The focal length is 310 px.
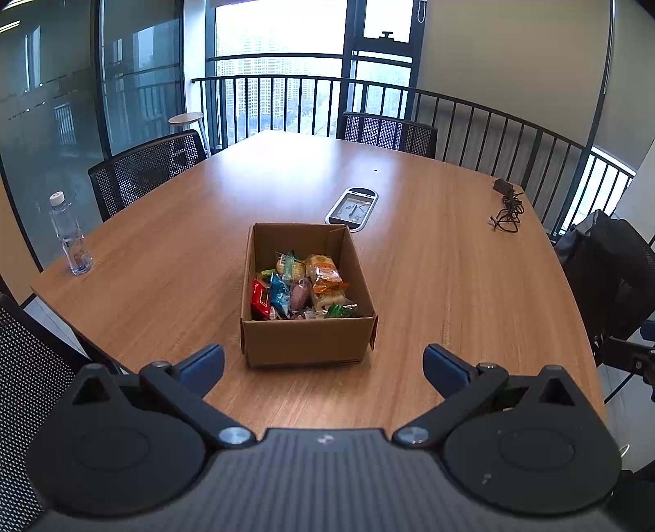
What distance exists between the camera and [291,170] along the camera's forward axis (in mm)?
935

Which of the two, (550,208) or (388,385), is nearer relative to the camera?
(388,385)

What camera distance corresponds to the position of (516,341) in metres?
0.453

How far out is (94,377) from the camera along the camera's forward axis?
0.071 m

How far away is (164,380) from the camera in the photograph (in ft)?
0.263

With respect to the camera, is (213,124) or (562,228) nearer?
(562,228)

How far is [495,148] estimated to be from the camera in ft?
5.463

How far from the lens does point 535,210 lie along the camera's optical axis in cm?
177.3

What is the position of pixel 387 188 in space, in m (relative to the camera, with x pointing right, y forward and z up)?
(0.191, 0.883, 0.260)

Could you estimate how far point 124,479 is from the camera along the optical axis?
0.126 feet

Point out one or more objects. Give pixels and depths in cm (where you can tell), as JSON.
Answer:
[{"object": "water bottle", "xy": [69, 235]}, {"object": "cardboard box", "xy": [307, 341], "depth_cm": 35.7}, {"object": "tabletop", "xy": [430, 265], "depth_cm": 60.5}, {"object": "snacks", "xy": [301, 288], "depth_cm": 43.7}]

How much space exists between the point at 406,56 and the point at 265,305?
2105 millimetres

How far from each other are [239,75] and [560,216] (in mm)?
2659

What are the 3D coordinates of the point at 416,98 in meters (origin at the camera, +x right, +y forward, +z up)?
(0.607, 1.703, 1.158)

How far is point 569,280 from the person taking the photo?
70.7 cm

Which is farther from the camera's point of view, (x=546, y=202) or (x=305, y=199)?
(x=546, y=202)

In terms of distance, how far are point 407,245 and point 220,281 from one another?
15.69 inches

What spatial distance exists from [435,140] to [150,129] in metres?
2.163
